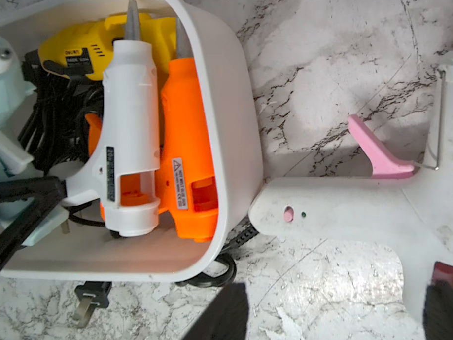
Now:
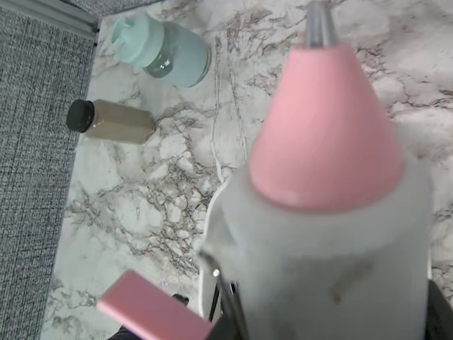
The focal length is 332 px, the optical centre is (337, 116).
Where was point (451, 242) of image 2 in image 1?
[268, 57]
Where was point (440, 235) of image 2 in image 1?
[255, 53]
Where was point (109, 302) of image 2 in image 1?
moved
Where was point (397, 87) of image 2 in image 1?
out of view
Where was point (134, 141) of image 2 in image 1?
out of view
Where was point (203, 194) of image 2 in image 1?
out of view
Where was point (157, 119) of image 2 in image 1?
out of view
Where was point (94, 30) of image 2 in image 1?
out of view
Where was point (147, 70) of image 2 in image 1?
out of view
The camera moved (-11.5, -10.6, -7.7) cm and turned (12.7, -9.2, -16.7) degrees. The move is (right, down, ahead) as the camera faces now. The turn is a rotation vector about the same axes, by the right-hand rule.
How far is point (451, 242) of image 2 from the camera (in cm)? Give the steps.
In image 1: (268, 57)
Lens distortion: small, but non-square pixels can throw off triangulation
Estimated depth ≈ 31.7 cm
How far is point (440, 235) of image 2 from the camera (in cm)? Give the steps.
In image 1: (255, 53)
Lens distortion: small, but non-square pixels can throw off triangulation
Estimated depth ≈ 32.3 cm
